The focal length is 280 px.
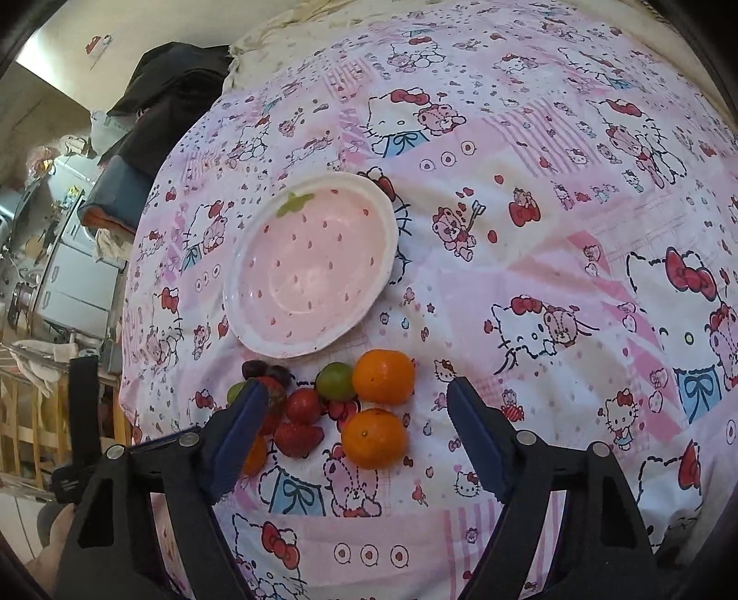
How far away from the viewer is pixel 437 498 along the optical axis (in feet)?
0.487

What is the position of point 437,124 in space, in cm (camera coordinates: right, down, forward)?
(8.4, -19.3, 24.8)

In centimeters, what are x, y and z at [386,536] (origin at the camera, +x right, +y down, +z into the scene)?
(2.0, 15.8, 14.8)

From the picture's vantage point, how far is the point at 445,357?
0.186m

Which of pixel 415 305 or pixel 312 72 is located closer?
pixel 415 305

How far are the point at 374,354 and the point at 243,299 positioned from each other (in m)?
0.175

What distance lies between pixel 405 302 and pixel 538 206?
133mm

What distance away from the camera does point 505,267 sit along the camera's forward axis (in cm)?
19.6

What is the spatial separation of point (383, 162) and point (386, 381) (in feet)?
0.680

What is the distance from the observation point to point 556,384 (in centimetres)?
14.0

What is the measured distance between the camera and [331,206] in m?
0.294

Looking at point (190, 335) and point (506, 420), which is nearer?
point (506, 420)

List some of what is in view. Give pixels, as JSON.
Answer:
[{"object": "orange", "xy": [254, 453]}]

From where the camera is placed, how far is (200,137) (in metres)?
0.489

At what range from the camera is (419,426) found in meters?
0.182

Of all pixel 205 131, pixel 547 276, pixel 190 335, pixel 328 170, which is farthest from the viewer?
pixel 205 131

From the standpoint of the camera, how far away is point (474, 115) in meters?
0.227

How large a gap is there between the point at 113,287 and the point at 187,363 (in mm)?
2629
